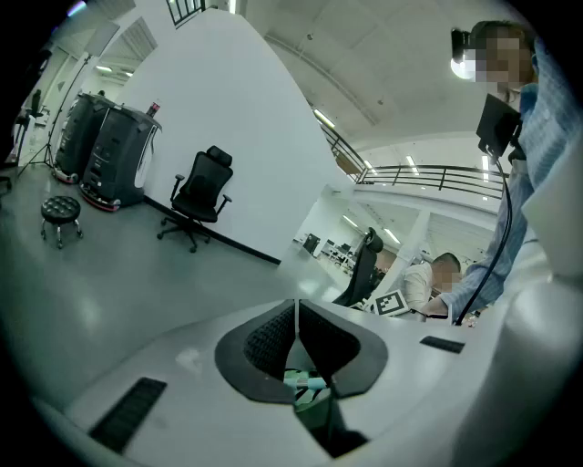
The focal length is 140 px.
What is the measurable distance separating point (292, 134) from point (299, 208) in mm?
1156

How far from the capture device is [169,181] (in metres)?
1.428

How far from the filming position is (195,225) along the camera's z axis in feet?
5.510

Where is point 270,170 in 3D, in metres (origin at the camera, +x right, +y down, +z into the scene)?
(-0.346, -0.914, 1.878)

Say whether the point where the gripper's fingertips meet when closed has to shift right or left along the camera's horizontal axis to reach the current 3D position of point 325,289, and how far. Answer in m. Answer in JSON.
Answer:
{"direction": "right", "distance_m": 0.649}

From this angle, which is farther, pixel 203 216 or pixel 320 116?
pixel 320 116

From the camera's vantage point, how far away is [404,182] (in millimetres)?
2983

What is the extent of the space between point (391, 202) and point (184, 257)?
3.854 metres

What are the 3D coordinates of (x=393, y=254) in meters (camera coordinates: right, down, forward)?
(4.819, 1.064, 5.823)

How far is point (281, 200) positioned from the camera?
209.2 cm

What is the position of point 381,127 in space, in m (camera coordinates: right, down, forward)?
(3.451, -4.195, 4.106)

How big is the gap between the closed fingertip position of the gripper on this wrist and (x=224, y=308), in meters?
1.168

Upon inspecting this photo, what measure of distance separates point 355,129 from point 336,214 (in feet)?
13.773

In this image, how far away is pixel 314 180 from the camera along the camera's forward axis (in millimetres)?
2174

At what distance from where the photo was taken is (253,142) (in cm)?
166.1

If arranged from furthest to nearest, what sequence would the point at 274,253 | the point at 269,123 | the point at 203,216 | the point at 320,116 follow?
the point at 320,116
the point at 274,253
the point at 269,123
the point at 203,216

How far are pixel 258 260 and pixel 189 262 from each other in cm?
111.9

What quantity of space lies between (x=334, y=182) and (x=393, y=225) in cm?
285.4

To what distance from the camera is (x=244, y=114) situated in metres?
1.463

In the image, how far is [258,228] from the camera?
6.926 feet

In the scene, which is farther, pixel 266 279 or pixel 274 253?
pixel 274 253

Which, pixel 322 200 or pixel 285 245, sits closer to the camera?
pixel 285 245

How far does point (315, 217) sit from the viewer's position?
5.496 m

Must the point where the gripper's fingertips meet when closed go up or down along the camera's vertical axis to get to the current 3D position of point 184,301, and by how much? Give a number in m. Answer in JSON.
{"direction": "down", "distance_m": 0.438}

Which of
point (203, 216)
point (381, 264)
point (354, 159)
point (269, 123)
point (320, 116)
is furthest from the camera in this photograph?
point (381, 264)

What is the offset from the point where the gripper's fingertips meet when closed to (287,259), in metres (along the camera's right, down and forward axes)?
(-0.158, 0.553, 3.004)

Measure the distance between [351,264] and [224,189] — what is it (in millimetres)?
6843
